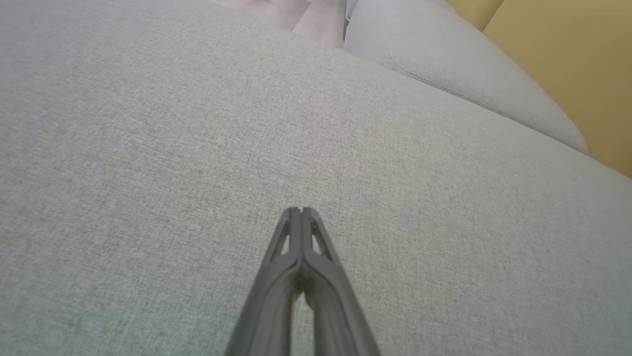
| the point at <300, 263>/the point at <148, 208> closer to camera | The point at <300, 263>. |
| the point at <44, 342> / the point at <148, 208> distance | 6.9 centimetres. |
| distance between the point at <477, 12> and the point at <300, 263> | 192.6 centimetres. |
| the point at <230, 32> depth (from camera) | 32.3 centimetres. |
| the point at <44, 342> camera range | 10.1 centimetres. |
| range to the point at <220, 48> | 28.1 centimetres. |
